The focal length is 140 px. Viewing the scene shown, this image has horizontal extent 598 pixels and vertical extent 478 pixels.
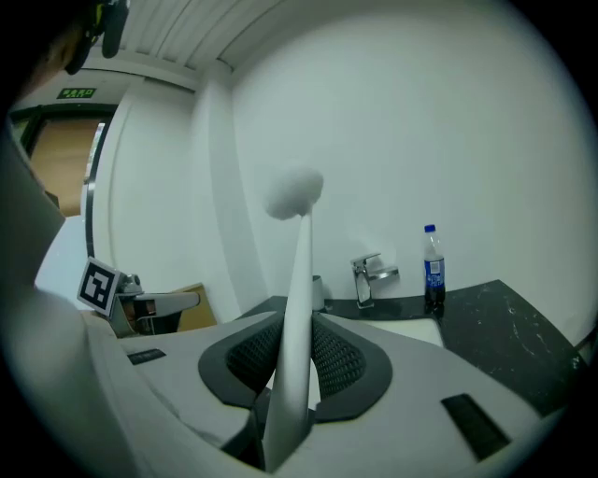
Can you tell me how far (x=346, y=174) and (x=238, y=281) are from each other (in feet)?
2.412

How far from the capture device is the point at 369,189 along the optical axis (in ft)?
1.561

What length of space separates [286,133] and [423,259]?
2.686ft

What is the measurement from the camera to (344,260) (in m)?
0.568

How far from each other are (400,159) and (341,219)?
31.8 centimetres

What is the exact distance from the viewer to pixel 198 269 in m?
0.899

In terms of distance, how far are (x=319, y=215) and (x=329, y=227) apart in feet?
0.228

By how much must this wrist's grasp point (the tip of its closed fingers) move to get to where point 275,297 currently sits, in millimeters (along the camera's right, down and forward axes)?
(-129, 296, 688)

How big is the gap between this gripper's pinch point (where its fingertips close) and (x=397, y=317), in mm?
458

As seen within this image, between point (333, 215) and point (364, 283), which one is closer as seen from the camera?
point (364, 283)

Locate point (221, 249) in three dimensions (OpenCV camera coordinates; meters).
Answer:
(-0.396, 0.058, 0.681)

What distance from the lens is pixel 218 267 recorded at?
28.67 inches

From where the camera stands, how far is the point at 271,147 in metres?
0.680

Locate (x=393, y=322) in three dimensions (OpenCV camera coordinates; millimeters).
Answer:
(303, 267, 358)

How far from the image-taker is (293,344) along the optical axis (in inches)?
3.29

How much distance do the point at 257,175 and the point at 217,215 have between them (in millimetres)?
319

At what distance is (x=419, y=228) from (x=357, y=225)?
22.5 cm

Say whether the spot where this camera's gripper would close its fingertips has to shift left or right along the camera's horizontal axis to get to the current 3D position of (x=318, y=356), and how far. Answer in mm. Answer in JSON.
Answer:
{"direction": "right", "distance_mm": 21}

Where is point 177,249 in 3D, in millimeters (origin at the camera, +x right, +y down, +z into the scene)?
(-840, 78, 803)

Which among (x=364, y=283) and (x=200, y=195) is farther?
(x=200, y=195)

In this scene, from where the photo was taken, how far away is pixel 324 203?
0.578 metres

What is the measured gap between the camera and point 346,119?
1.522ft

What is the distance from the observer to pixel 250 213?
82.7 centimetres

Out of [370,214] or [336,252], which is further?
[336,252]

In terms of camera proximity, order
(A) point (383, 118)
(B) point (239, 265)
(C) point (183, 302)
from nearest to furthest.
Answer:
(C) point (183, 302) → (A) point (383, 118) → (B) point (239, 265)

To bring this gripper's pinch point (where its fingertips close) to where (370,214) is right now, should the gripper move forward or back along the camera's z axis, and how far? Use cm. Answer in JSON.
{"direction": "forward", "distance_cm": 38.2}

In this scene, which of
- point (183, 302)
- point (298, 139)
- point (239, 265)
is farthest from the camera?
point (239, 265)
